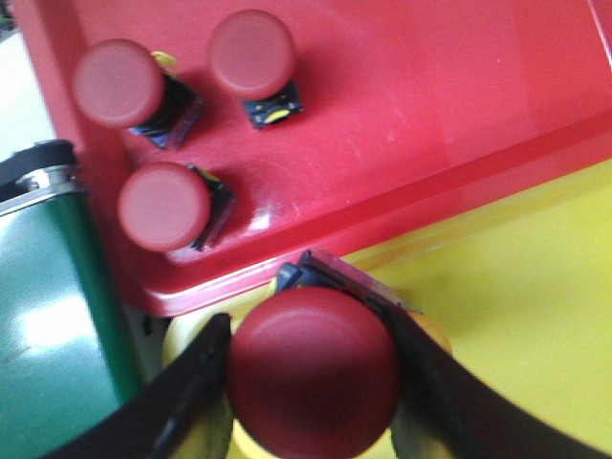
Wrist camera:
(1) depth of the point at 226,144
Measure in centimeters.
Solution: 27.5 cm
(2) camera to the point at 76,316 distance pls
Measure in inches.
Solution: 8.2 in
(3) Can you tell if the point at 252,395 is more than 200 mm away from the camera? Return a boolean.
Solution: False
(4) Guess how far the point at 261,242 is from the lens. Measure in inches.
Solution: 10.5 in
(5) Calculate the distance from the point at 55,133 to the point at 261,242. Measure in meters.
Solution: 0.122 m
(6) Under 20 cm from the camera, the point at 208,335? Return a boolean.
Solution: True
